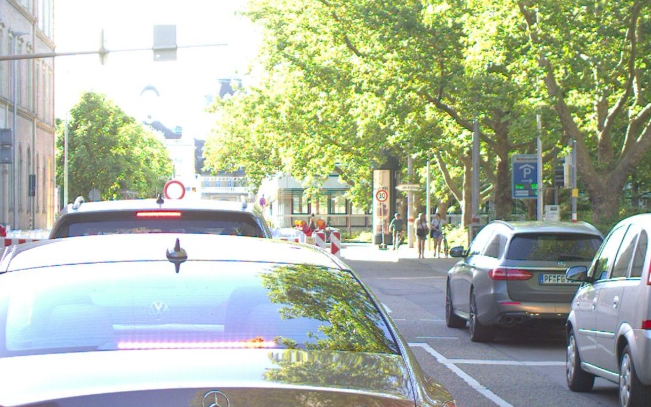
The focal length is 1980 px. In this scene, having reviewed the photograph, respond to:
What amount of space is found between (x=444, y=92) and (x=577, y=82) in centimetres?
2125

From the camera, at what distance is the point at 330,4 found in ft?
240

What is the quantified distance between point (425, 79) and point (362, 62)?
4.26 m

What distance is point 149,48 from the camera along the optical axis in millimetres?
47754

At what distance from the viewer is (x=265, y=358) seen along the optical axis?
20.2 ft

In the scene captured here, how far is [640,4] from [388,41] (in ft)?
64.9

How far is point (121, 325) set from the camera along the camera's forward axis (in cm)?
647

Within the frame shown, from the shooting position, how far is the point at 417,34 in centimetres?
6690

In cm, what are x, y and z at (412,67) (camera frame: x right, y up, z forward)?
(312, 485, 7121)

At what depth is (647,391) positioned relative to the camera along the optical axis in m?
14.9

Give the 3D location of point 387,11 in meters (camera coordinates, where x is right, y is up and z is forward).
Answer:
(2.10, 6.43, 67.03)

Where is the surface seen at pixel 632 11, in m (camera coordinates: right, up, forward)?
(7.32, 4.55, 47.63)

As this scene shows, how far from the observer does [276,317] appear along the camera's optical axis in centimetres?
655

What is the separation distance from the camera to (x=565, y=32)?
2158 inches

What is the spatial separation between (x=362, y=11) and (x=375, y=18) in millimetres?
599

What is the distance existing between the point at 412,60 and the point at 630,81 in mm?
15303

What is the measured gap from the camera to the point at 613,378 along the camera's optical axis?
1744 cm
